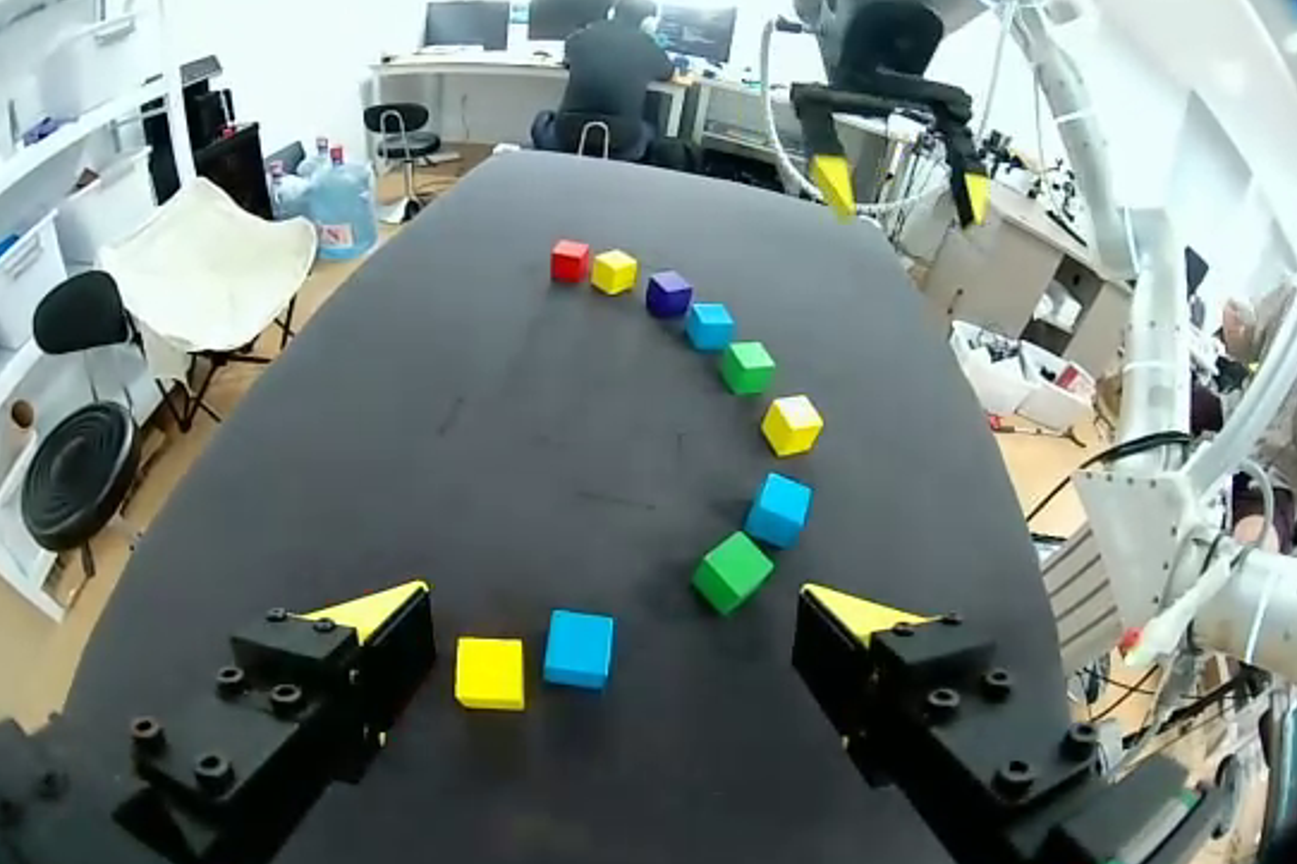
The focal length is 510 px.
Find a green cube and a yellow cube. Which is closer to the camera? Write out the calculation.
Green cube: at (735, 566), depth ≈ 25.9 cm
Yellow cube: at (489, 666), depth ≈ 20.6 cm
Depths: 20.6 < 25.9
Closer to the camera: yellow cube
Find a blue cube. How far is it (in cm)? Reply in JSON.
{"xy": [580, 637], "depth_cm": 22.2}
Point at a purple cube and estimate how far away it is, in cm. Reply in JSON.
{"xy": [671, 295], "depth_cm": 45.2}
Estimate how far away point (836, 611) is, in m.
0.088
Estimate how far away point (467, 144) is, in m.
3.063
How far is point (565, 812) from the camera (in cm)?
18.0
